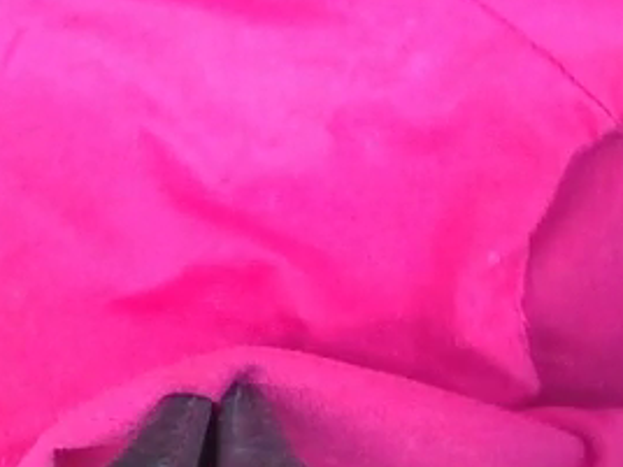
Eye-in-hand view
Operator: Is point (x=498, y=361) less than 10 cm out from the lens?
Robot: No.
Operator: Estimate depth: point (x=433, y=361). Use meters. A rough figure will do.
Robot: About 0.21 m.
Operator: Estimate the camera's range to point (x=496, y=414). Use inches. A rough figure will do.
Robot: About 8 in.
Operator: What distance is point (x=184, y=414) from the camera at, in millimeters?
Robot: About 125 mm.
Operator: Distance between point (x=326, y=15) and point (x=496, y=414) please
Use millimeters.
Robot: About 99 mm.
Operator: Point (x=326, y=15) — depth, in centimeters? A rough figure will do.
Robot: About 22 cm.
